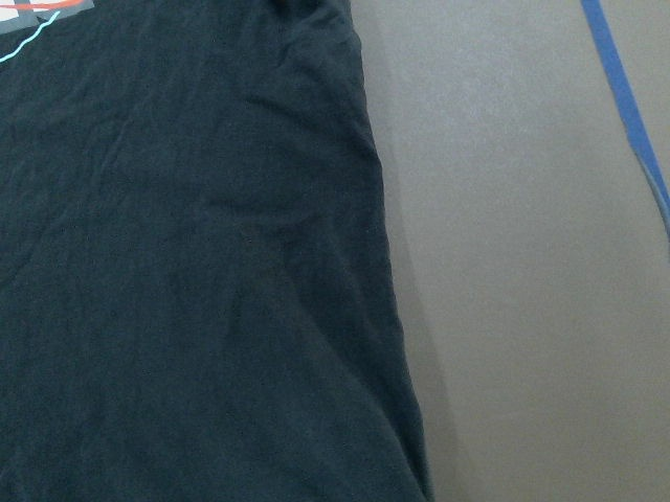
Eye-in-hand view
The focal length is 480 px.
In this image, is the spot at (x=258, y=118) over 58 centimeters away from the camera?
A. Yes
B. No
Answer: B.
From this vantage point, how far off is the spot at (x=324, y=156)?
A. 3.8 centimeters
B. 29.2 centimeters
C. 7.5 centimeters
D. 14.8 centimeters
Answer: B.
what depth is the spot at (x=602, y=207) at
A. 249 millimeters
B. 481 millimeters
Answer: A.
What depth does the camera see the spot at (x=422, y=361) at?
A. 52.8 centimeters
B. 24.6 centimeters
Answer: B.
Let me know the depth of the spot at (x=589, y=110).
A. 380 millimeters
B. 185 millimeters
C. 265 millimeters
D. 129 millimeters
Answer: C.
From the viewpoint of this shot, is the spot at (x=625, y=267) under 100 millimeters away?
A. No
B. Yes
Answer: A.
